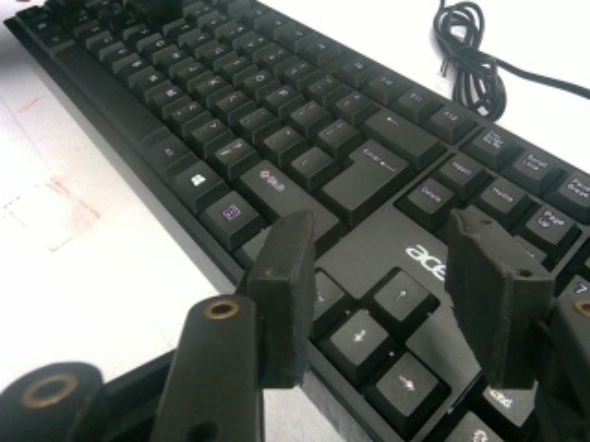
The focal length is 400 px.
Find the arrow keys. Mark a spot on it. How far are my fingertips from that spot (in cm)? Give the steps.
Where the fingertips would meet: pixel (377, 243), depth ≈ 11.2 cm
Arrow keys: pixel (375, 326), depth ≈ 12.2 cm
Ahead = object depth - fingertip depth = 12.2 - 11.2 = 1.0 cm
Right of the fingertips ≈ 0.0 cm
Down from the fingertips ≈ 2.6 cm
Distance = sqrt(ahead^2 + right^2 + down^2) = sqrt(1.0^2 + 0.0^2 + 2.6^2) = 2.8 cm
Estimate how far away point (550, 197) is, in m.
0.151
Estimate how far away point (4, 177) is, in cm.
19.3
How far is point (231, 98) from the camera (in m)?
0.191
